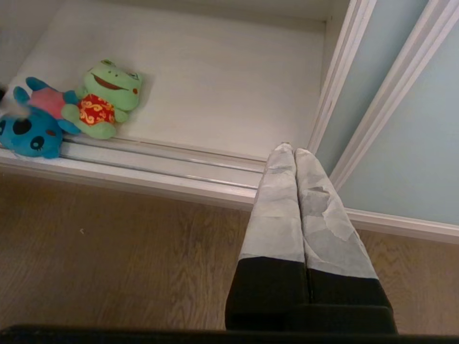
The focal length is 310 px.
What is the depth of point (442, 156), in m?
0.45
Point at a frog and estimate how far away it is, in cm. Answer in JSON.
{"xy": [107, 91], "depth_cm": 71.0}
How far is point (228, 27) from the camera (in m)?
0.91
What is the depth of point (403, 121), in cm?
39.0
